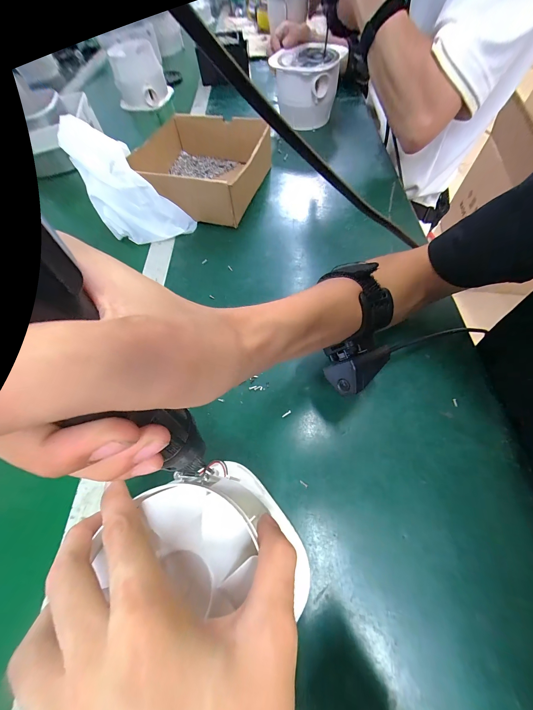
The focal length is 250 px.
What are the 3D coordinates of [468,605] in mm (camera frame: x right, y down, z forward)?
(160, 198, 197)

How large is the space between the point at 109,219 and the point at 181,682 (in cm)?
51.1

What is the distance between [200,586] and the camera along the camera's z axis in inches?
5.95

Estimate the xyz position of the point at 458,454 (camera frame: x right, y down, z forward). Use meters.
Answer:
(0.187, 0.097, 0.243)

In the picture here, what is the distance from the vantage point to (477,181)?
1.085 meters

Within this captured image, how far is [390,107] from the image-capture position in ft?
1.284

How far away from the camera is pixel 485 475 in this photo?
0.233 meters

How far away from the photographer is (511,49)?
330mm

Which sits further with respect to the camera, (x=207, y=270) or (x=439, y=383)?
(x=207, y=270)

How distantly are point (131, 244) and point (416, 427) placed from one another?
50.2 cm

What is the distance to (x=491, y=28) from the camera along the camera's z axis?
320 mm

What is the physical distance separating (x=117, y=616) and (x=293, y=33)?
85.7 cm

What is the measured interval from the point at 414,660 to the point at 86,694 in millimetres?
224

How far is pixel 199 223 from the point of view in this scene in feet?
1.417

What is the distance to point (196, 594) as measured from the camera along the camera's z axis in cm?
14.9

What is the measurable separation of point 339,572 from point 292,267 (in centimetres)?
35.3

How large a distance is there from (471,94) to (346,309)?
46.7 cm

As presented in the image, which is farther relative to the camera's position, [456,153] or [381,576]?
[456,153]

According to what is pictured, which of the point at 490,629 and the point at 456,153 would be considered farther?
the point at 456,153

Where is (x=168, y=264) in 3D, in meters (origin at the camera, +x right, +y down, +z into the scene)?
(-0.153, -0.142, 0.391)

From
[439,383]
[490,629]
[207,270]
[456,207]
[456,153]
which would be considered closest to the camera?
[490,629]

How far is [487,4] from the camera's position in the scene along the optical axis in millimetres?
307

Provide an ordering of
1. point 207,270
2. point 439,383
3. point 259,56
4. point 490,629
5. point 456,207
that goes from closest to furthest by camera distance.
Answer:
point 490,629
point 439,383
point 207,270
point 259,56
point 456,207
